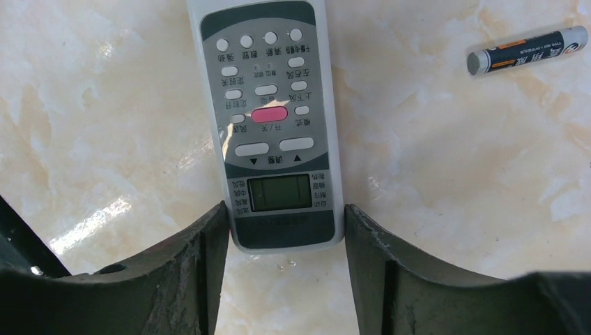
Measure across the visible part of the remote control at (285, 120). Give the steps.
Physical size ~ 5.2 cm
Opposite edges: (211, 128), (334, 116)
Size in the image = sqrt((334 - 211)**2 + (128 - 116)**2) = 124 px
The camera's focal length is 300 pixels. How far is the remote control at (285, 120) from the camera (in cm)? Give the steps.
Depth = focal length * physical size / size in the image = 300 * 5.2 / 124 = 12.6 cm
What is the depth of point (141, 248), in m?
0.16
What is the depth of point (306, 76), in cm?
11.9
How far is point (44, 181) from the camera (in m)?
0.15
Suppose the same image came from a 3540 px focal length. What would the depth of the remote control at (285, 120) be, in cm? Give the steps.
Depth = focal length * physical size / size in the image = 3540 * 5.2 / 124 = 148.5 cm
